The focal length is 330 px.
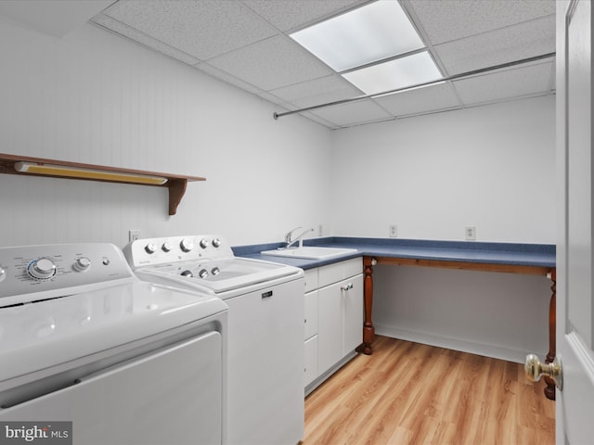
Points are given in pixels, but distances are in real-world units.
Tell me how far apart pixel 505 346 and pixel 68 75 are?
137 inches

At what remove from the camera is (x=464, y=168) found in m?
2.93

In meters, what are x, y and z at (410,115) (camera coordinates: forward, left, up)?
(3.10, -1.05, 0.99)

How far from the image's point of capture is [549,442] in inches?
67.4

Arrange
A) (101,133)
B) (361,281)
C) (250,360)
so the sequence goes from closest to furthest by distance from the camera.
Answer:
(250,360), (101,133), (361,281)

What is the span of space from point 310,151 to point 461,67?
150cm

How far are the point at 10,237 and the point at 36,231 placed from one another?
9 cm

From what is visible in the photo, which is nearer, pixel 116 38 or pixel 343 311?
pixel 116 38

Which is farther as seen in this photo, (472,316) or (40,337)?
(472,316)

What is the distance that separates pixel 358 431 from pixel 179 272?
1.28 m

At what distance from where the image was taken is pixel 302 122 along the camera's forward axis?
124 inches

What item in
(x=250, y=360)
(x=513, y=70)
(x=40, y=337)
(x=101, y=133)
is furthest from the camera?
(x=513, y=70)

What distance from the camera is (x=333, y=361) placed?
7.84 ft

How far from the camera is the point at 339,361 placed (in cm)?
248

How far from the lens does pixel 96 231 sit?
5.51 feet

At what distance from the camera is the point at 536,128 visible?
2633mm

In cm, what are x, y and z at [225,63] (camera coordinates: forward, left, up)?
(207, 44, 99)

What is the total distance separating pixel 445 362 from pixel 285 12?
2666mm

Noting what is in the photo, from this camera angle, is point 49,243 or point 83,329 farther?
point 49,243

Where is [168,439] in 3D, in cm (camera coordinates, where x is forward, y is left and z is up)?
(96, 37, -62)

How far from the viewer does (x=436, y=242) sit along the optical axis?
3.02m

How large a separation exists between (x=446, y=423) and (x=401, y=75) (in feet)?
7.16

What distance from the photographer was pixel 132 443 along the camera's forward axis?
2.85ft
